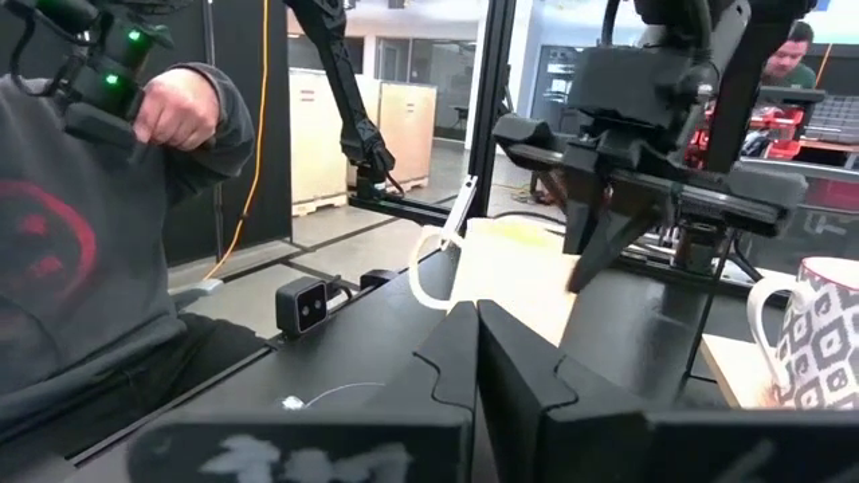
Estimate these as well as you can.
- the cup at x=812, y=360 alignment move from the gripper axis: Right 24.6 centimeters; down 12.0 centimeters.
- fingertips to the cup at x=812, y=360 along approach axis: 14.9 centimeters.
